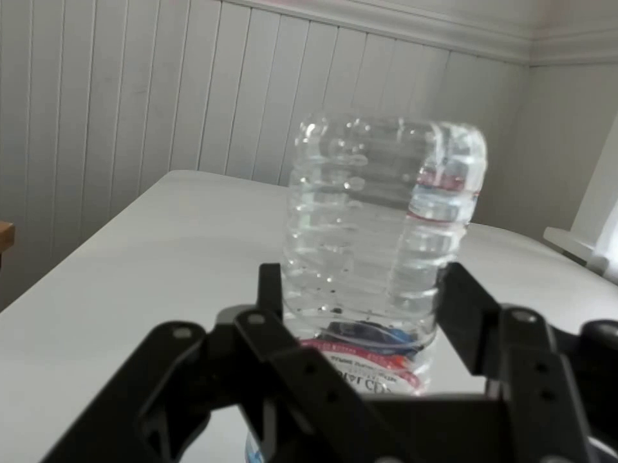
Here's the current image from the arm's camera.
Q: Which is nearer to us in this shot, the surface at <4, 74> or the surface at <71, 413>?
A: surface at <71, 413>
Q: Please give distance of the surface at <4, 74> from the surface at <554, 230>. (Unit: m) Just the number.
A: 1.417
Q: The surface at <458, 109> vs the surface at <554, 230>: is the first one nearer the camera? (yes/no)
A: no
